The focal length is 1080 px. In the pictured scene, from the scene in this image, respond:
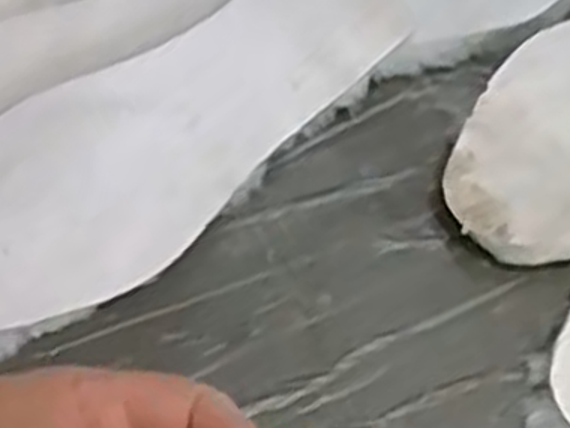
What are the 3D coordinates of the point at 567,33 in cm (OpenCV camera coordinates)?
(12.6, -8.1, 51.0)

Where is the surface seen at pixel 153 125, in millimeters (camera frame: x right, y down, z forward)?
(-57, -38, 464)

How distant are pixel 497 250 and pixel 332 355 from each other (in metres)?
0.080

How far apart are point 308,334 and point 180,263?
61 millimetres

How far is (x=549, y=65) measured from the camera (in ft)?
1.632

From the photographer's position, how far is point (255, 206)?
47.4cm

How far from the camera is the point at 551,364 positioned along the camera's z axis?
0.433 m

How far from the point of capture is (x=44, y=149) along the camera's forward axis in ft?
1.464

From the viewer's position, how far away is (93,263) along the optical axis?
43.7 centimetres

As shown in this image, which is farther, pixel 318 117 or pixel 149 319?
pixel 318 117

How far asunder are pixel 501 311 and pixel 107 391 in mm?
208

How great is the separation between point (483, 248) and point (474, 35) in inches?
4.43

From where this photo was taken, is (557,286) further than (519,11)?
No

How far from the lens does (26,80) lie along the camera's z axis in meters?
0.477

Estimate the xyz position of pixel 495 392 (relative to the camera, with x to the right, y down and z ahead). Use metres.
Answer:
(0.082, 0.070, 0.435)

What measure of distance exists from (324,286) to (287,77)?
96 mm

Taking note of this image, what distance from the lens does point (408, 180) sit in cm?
48.6

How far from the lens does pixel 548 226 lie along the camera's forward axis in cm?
45.5

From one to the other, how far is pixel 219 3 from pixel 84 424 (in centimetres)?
25.1

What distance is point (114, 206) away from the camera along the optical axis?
44.8cm

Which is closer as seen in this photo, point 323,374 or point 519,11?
point 323,374
